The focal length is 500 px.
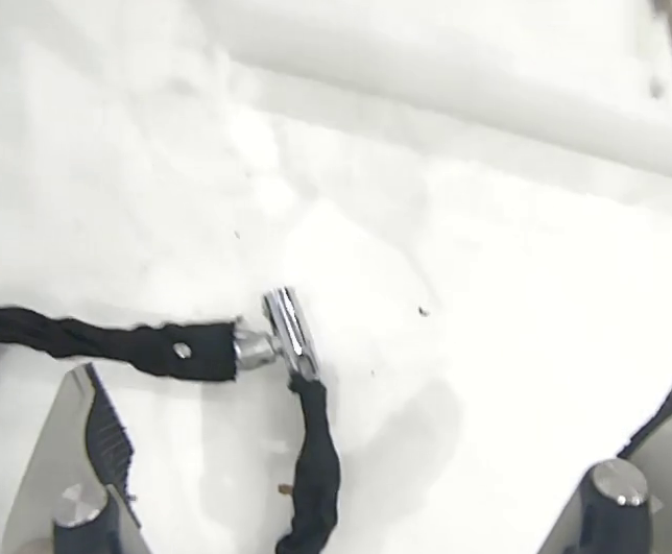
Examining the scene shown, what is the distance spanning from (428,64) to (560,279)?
14.6cm

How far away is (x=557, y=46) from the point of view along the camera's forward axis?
0.961ft

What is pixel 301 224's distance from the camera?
0.286 m

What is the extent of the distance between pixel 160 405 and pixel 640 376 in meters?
0.282

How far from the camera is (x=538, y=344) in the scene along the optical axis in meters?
0.290

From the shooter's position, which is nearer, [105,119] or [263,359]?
[263,359]

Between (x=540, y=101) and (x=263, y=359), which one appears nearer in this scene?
(x=263, y=359)

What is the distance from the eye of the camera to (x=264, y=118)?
0.975 ft

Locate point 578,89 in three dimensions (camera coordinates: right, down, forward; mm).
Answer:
(134, -105, 286)

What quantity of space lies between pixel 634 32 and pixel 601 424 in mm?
240

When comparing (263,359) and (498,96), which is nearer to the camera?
(263,359)

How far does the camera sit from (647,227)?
0.320 m

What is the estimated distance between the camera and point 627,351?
0.976 ft

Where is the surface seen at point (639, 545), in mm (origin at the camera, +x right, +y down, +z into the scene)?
(45, 40, 67)

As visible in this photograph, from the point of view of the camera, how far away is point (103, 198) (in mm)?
274

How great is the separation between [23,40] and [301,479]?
0.274 meters

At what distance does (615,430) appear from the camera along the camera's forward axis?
0.285 m

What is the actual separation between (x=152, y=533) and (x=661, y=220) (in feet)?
1.172

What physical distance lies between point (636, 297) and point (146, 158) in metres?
0.301

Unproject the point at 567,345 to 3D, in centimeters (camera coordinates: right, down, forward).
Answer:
(13.6, 4.2, 29.3)

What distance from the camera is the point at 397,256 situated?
29.0 centimetres
